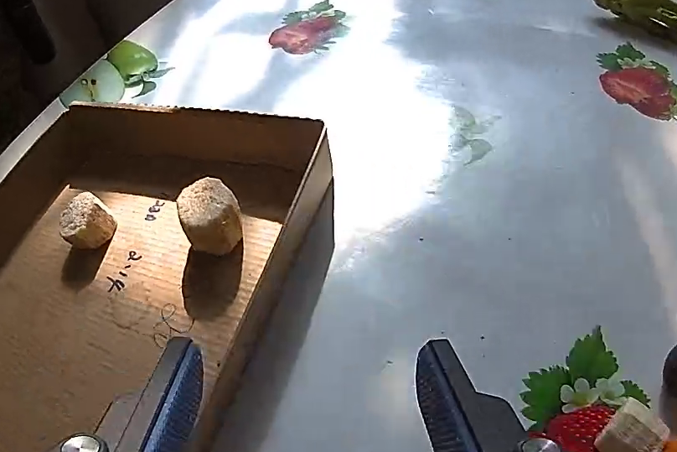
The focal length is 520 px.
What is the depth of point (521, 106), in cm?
30.2
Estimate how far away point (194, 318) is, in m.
0.247
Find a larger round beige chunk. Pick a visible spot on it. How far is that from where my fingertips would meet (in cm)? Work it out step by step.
Where the fingertips would meet: at (310, 357), depth: about 12.9 cm
Larger round beige chunk: at (209, 209), depth: about 25.2 cm
Ahead = object depth - fingertip depth = 25.2 - 12.9 = 12.3 cm
Right of the fingertips: about -4.9 cm
Down from the fingertips: about -4.0 cm
Total distance = sqrt(ahead^2 + right^2 + down^2) = sqrt(12.3^2 + (-4.9)^2 + (-4.0)^2) = 13.8 cm
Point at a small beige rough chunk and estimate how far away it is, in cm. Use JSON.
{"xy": [88, 224], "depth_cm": 27.7}
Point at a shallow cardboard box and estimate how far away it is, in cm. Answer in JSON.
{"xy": [23, 338], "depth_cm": 25.7}
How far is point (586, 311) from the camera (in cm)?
20.6
